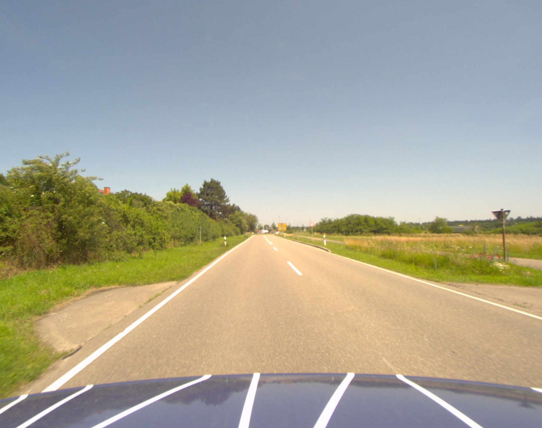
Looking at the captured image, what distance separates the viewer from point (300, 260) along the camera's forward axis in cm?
1498

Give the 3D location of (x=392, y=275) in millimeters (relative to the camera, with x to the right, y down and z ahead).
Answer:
(4595, 2358, 10727)

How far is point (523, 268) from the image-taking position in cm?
1257

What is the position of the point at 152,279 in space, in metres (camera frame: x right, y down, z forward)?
(-3.86, 2.12, 8.69)

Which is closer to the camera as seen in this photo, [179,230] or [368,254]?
[368,254]

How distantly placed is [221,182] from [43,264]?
53.0 m

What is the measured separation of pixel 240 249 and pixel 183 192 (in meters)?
41.3

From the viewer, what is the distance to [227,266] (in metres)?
12.8

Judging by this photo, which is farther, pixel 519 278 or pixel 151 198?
pixel 151 198

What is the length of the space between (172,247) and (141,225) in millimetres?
5218

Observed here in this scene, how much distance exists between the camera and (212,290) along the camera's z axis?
7.71 m

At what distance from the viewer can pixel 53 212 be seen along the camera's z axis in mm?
11294

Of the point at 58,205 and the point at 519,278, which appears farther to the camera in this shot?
the point at 58,205

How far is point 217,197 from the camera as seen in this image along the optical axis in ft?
193

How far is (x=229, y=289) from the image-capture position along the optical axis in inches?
307

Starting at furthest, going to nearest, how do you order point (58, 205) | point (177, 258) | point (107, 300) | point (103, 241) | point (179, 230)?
1. point (179, 230)
2. point (177, 258)
3. point (103, 241)
4. point (58, 205)
5. point (107, 300)

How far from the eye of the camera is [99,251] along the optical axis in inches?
529

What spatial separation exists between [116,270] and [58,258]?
2784mm

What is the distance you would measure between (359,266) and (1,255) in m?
13.6

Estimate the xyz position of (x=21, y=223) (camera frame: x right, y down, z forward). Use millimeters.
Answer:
(-9153, 363, 9714)

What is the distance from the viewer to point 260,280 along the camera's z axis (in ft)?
30.0

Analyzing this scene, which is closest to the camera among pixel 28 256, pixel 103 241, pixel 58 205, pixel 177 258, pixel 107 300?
pixel 107 300

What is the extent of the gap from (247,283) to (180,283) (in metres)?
2.17
